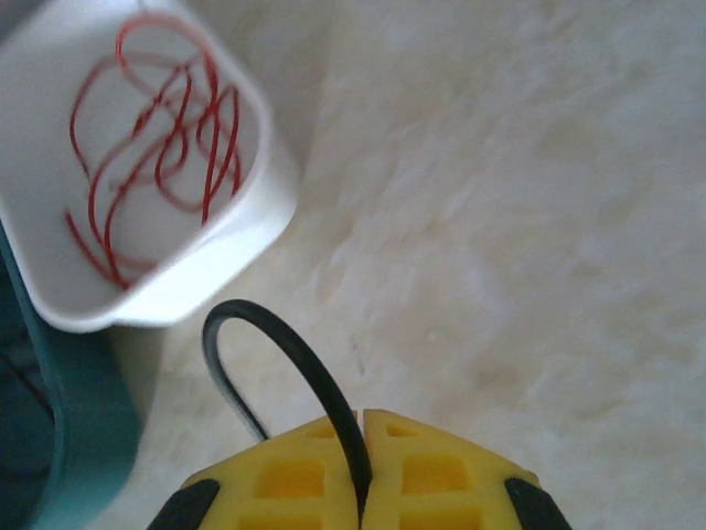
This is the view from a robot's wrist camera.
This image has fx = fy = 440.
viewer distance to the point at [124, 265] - 291 millimeters
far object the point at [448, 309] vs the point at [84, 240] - The point at [84, 240]
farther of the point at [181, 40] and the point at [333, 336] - The point at [181, 40]
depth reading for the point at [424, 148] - 252 millimeters
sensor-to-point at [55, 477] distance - 196 millimeters
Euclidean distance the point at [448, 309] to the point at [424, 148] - 96 millimeters
